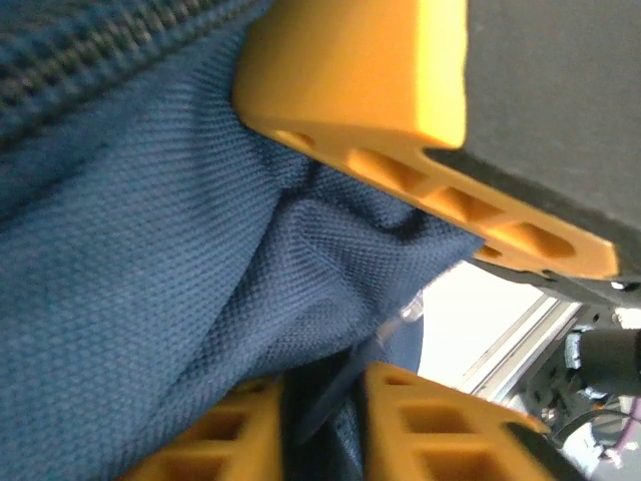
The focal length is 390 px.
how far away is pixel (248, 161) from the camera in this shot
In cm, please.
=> 6.2 centimetres from the camera.
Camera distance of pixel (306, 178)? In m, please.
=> Around 0.068 metres.
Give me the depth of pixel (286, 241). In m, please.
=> Its depth is about 0.065 metres.
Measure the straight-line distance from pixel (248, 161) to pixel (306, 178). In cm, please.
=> approx 1.1 centimetres
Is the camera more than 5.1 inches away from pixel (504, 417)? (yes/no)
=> No
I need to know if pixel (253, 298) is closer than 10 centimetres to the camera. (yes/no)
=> Yes
